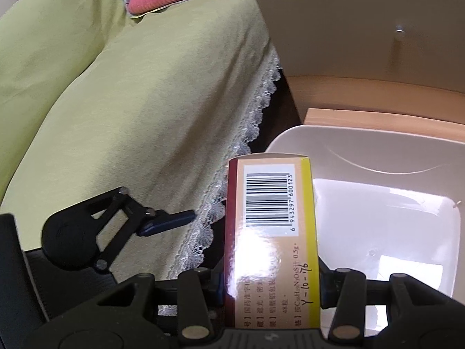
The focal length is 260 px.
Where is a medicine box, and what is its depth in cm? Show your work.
Pixel: (271, 237)
Edges: (226, 242), (316, 240)
Size in the image = √((316 - 226)² + (242 - 240)²) = 90 px
Physical size ≈ 3.8 cm
Distance from the camera = focal length · physical size / size in the image = 260 · 3.8 / 90 = 11.0 cm
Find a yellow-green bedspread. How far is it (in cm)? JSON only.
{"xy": [138, 95], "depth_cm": 33.2}
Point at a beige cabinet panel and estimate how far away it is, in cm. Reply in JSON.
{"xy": [380, 44], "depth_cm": 29.5}
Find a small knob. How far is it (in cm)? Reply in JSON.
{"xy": [399, 30], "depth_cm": 26.1}
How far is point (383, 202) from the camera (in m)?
0.340
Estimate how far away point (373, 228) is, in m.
0.331
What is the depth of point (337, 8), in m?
0.270
